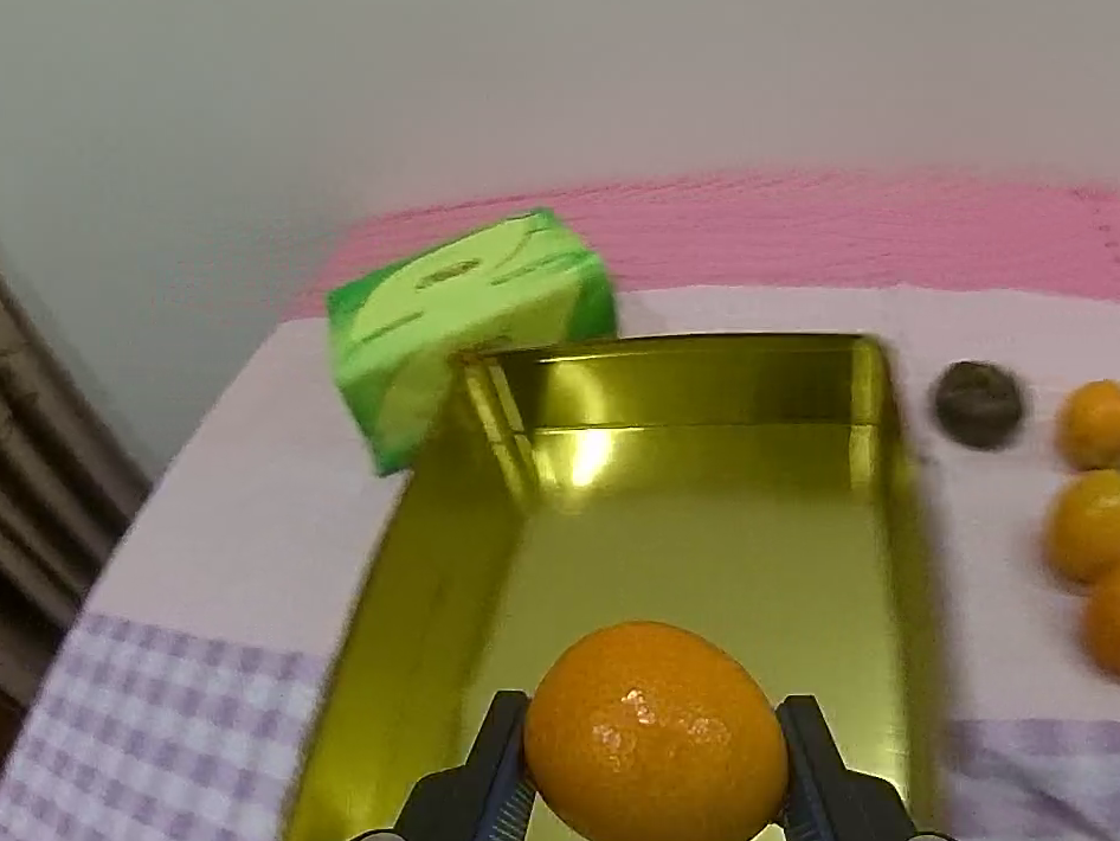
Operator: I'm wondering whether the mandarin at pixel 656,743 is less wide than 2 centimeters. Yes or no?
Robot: no
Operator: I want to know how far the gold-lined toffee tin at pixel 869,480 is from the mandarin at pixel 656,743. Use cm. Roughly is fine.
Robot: It's about 21 centimeters.
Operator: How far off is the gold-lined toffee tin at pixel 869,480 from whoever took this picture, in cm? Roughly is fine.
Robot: The gold-lined toffee tin at pixel 869,480 sits about 28 centimeters away.
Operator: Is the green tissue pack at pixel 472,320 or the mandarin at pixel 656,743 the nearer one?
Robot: It's the mandarin.
